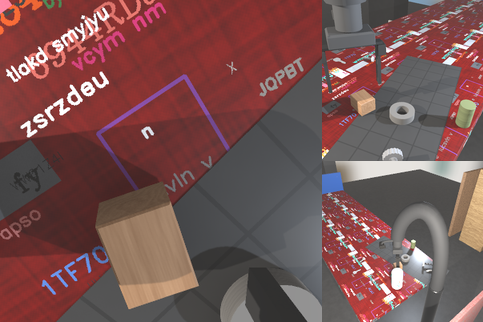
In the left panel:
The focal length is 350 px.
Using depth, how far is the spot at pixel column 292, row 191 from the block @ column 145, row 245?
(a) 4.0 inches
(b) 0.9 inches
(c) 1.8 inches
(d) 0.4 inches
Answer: (a)
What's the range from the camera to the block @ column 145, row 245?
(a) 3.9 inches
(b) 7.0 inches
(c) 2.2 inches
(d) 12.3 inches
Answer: (b)
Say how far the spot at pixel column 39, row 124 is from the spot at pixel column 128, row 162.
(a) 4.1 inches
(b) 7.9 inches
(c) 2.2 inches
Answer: (c)
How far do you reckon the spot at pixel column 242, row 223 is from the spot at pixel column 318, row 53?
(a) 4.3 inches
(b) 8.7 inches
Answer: (a)
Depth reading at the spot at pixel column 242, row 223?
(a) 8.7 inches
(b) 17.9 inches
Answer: (a)
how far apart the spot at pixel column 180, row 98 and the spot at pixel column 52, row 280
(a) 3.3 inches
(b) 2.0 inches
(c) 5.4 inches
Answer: (c)
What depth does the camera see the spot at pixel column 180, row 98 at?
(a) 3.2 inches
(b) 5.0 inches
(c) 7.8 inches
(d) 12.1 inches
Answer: (c)
